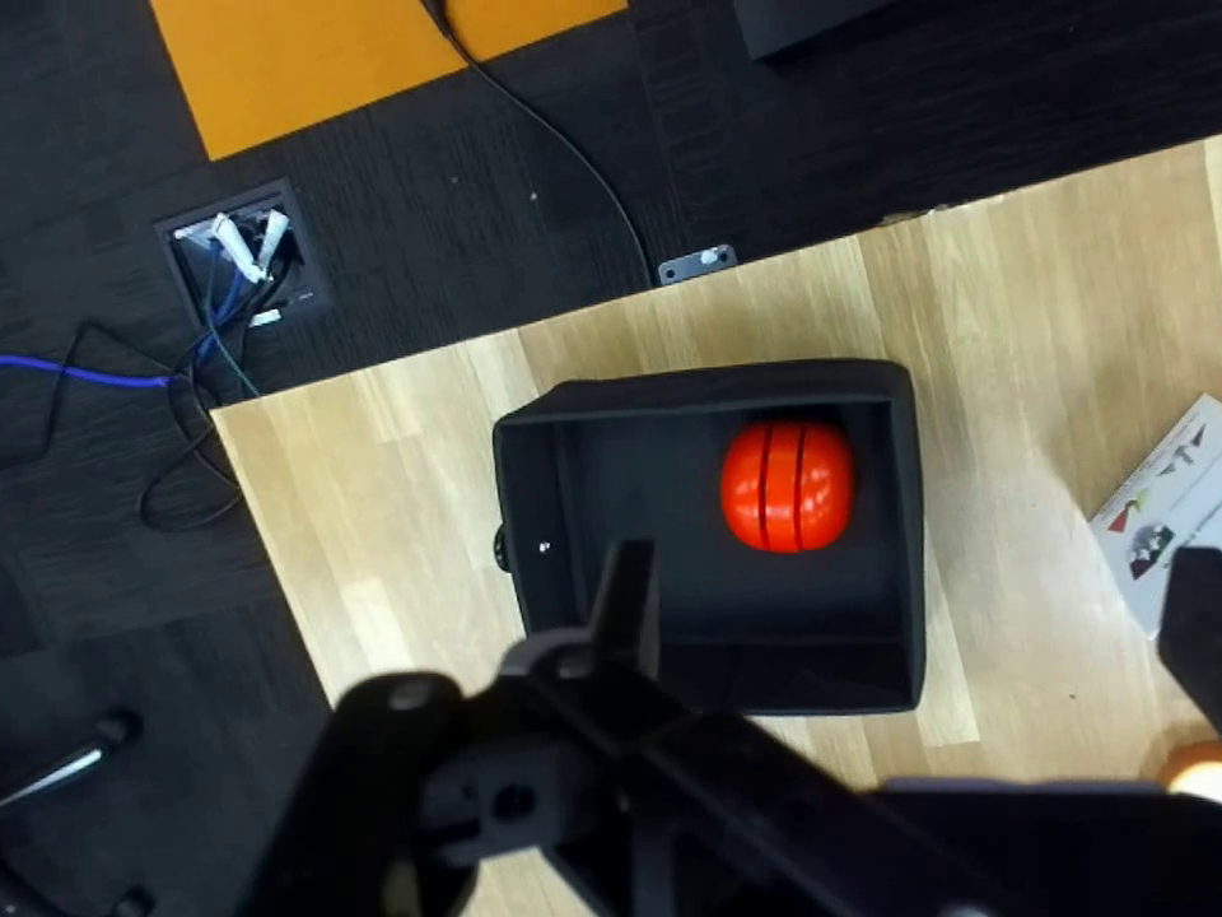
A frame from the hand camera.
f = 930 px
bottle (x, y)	Bottle not visible
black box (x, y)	(709, 583)
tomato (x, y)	(787, 488)
